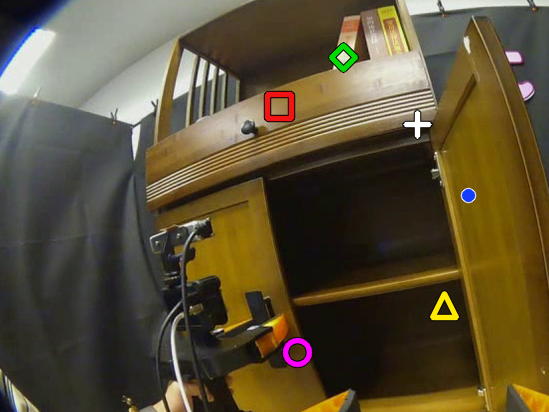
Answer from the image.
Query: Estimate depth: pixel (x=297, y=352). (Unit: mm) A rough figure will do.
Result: 490
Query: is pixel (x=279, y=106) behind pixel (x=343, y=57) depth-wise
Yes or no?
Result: No
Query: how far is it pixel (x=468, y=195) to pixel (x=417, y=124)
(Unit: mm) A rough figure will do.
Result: 185
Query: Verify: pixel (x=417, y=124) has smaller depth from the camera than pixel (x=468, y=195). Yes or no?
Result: No
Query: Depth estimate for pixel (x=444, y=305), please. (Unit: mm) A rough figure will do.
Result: 696
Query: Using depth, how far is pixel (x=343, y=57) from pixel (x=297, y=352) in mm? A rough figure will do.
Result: 681
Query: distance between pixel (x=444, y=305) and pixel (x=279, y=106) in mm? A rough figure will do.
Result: 671
